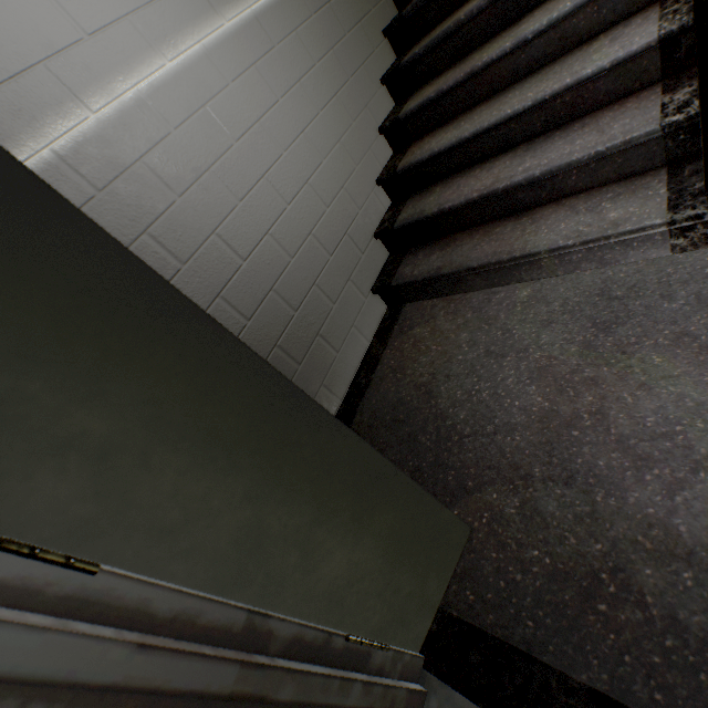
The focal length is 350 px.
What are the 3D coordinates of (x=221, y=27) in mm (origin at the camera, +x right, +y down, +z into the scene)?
(-570, -1410, 1526)

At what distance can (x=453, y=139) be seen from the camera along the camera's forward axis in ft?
5.99

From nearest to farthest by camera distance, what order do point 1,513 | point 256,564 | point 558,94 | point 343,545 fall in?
point 1,513 < point 256,564 < point 343,545 < point 558,94

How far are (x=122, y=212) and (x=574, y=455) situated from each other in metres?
1.69

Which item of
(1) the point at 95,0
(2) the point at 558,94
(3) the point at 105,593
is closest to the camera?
(3) the point at 105,593

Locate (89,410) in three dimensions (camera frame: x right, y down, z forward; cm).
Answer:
(-35, 8, 47)

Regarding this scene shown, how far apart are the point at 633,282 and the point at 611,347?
304 millimetres

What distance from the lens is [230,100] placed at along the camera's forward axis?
1.54 m

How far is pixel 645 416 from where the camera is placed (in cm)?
102

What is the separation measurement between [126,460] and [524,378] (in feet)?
4.19

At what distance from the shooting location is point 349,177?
2.04m

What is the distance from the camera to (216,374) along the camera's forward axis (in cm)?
57

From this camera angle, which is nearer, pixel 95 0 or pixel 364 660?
pixel 364 660

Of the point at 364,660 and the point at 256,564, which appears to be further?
the point at 364,660

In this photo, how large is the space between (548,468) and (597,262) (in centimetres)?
88

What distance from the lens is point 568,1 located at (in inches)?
59.3

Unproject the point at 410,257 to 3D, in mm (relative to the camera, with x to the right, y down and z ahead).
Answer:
(333, -566, 2070)

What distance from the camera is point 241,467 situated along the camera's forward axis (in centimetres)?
62

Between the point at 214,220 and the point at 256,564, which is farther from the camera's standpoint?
the point at 214,220

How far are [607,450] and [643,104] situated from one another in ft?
4.32

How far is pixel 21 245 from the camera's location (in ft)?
1.37

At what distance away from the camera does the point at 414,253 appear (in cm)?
207

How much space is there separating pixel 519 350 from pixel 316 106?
64.3 inches
